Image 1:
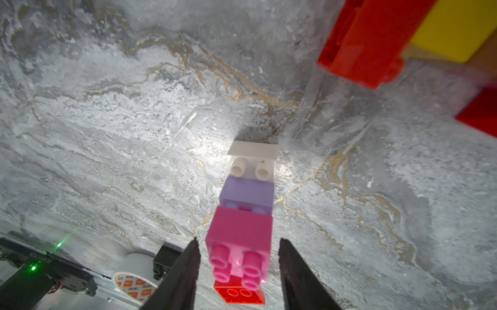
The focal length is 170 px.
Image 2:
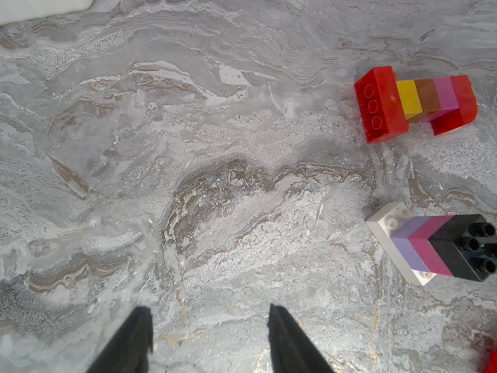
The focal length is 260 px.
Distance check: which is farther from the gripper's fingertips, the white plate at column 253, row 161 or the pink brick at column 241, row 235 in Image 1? white plate
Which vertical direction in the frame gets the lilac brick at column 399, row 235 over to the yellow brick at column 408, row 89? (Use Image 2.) up
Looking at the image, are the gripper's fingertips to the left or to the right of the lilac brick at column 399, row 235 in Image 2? left
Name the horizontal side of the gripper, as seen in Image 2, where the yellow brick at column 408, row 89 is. right
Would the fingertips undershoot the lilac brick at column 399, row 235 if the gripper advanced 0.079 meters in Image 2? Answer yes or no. Yes
